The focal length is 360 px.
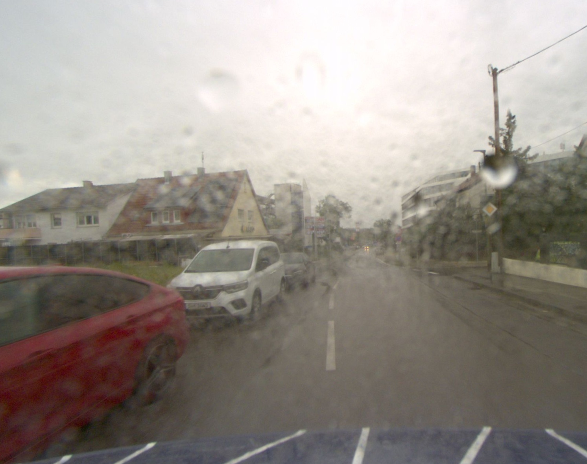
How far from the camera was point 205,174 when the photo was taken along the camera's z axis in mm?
38171

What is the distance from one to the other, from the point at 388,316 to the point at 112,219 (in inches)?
1382

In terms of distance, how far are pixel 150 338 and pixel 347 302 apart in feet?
23.4

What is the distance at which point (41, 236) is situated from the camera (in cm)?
4036

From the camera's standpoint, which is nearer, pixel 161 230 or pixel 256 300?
pixel 256 300

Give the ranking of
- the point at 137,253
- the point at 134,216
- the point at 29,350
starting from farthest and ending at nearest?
the point at 134,216
the point at 137,253
the point at 29,350

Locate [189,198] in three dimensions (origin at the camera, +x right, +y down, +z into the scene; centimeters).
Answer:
(-893, -297, 3567)

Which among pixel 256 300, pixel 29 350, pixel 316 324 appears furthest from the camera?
pixel 256 300

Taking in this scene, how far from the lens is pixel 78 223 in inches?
1530

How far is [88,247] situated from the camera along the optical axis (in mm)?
33560

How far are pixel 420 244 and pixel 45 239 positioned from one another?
36.6 metres

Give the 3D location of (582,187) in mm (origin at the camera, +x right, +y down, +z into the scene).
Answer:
(21118, -3292, 22507)

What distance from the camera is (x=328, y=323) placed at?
7.71m

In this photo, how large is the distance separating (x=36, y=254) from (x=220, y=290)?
34.4 meters

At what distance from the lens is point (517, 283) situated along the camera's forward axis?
1347 centimetres

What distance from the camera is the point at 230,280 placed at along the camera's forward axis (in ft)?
26.1

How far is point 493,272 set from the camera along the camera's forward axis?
15.4 meters

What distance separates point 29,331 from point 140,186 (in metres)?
40.0

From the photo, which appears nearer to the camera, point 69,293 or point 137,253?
point 69,293

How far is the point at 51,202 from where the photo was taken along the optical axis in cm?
4094

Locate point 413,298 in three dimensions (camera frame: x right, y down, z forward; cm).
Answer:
(388, 210, 1077)

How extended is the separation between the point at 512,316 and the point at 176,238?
26.7 meters

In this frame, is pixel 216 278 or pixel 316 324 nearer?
pixel 316 324
